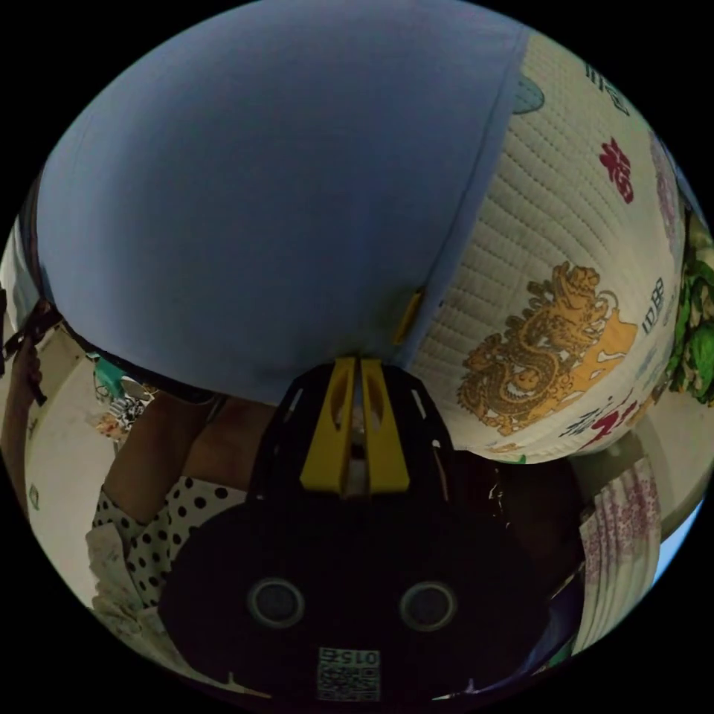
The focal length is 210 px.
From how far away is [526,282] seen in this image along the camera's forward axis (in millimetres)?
98

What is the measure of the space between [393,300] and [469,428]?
0.17 m

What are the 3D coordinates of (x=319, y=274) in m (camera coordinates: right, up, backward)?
(-0.020, 0.045, -0.101)

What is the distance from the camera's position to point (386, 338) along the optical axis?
130 mm

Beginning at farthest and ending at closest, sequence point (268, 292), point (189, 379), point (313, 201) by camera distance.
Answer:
point (189, 379), point (268, 292), point (313, 201)

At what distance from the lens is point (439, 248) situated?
8.7 centimetres

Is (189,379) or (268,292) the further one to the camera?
(189,379)

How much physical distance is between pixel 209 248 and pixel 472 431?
0.893 feet

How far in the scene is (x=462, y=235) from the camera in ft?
0.26

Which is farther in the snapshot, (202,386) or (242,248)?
(202,386)

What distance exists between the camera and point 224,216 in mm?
77

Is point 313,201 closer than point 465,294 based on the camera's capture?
Yes

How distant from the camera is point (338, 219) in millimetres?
82

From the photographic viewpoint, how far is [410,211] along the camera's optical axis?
7.6 centimetres

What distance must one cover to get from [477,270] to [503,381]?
0.10 metres

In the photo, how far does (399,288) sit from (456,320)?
0.05m

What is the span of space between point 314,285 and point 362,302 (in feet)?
0.09

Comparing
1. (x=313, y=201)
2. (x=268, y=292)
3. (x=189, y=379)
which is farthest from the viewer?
(x=189, y=379)

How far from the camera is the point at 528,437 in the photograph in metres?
0.22

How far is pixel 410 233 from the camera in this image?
8.4 centimetres

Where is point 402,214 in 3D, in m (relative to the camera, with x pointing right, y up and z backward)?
(0.020, 0.065, -0.078)

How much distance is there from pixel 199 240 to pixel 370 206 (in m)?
0.09

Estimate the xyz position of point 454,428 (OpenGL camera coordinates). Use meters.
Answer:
(0.103, -0.072, -0.204)
